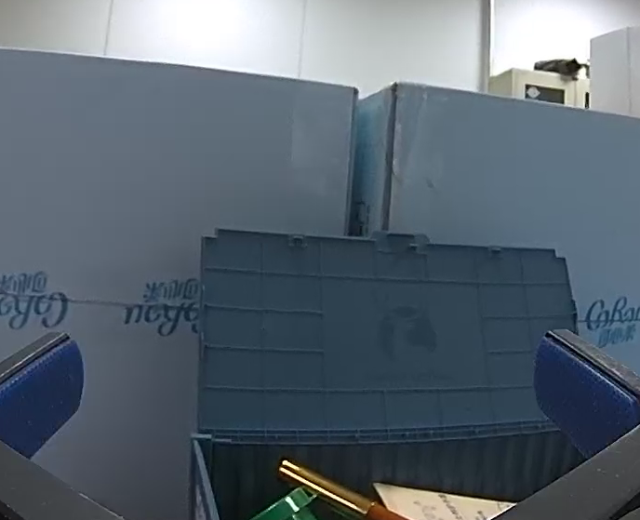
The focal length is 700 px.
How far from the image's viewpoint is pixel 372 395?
1.063 ft

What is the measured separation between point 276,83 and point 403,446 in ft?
0.70

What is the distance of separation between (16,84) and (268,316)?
0.628 feet

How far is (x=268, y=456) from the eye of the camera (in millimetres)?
302

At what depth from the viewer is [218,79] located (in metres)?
0.38

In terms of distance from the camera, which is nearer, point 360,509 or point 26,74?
point 360,509

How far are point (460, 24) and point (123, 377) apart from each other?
4.14 m

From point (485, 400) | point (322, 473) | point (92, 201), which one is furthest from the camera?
point (92, 201)

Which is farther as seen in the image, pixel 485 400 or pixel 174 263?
pixel 174 263

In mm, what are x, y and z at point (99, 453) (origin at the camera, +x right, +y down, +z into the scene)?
(-128, 116, 384)

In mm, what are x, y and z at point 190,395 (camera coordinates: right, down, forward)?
(-75, 80, 396)

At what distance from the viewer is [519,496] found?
336 mm

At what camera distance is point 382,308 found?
1.118 ft

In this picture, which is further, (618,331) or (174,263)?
(618,331)

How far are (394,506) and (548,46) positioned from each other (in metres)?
4.36

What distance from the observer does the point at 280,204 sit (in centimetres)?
39.9

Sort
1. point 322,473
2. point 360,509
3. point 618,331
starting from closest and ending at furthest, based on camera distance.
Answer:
point 360,509
point 322,473
point 618,331

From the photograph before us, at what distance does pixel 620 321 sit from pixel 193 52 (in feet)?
12.49

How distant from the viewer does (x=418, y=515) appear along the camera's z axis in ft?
0.96

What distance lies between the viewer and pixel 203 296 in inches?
12.57

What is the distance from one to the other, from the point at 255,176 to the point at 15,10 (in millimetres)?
4063

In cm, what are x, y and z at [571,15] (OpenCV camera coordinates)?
(167.2, -157.4, 416.4)

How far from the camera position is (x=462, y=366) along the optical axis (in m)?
0.34
